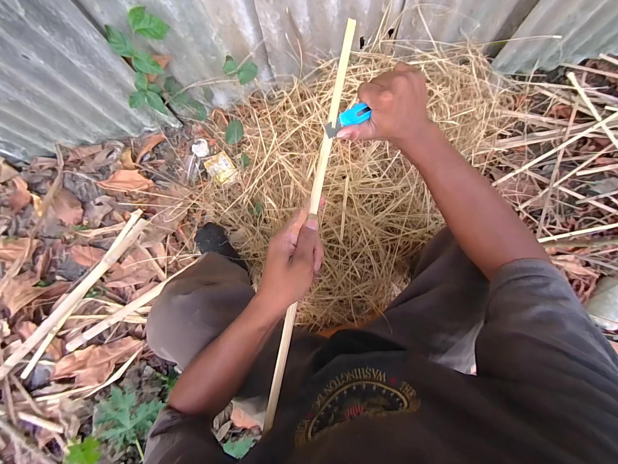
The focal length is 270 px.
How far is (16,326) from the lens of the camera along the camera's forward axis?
87.0 cm

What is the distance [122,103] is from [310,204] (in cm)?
80.4

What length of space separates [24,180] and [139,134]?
459 millimetres

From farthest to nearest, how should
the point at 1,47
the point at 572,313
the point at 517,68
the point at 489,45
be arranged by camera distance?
the point at 517,68 → the point at 489,45 → the point at 1,47 → the point at 572,313

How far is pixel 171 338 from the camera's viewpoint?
385 mm

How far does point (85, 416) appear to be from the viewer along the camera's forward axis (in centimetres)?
80.6

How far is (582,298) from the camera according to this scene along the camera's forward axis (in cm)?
80.0

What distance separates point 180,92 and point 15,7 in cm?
32.0

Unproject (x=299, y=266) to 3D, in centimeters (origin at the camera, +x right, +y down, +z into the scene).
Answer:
(-1.1, 3.8, 29.6)

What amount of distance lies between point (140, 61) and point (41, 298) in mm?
798

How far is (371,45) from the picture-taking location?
71.9 cm

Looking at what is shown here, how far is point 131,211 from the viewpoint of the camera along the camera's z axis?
862 millimetres

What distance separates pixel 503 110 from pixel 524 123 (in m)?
0.080

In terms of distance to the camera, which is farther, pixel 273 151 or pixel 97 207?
pixel 97 207

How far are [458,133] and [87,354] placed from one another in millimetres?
1303

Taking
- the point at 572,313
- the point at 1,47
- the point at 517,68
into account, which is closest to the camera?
the point at 572,313

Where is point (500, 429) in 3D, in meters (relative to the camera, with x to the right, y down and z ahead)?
(0.165, 0.171, 0.230)

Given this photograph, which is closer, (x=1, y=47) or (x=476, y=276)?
(x=476, y=276)

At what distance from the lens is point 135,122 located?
2.839 feet

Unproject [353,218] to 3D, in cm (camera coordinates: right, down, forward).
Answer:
(11.3, -3.4, 68.4)

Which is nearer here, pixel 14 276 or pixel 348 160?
pixel 348 160

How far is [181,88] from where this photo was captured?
2.579ft

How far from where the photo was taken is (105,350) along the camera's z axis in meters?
0.827
